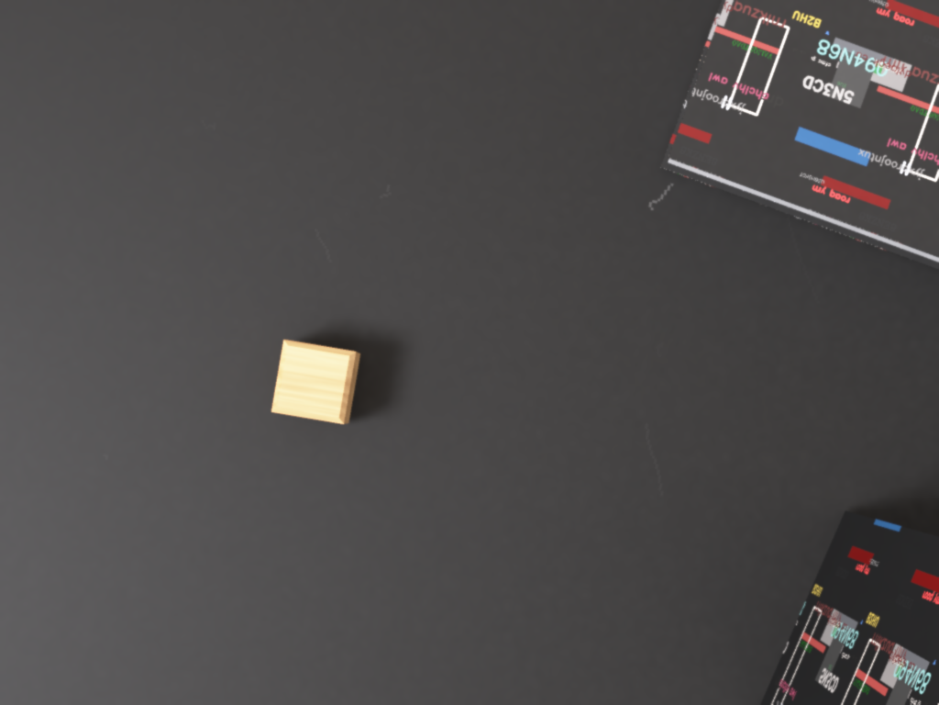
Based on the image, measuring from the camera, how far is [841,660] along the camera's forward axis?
1.263 feet

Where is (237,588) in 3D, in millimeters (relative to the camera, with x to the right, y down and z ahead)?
(-67, 68, 442)

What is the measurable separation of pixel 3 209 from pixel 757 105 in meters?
0.217

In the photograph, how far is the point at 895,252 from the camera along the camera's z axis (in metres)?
0.445

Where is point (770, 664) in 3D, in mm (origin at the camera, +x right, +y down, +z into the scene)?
(86, 89, 442)

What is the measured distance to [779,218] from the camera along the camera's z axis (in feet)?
1.463

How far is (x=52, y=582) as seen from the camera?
1.451 ft

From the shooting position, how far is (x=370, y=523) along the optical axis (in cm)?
44.3

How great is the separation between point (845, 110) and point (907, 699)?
0.568ft

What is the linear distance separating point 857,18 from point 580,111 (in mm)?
81

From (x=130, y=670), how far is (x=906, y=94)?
0.893ft

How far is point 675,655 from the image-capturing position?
1.449ft

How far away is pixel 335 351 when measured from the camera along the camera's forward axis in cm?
42.5

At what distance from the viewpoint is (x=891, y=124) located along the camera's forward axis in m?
0.429
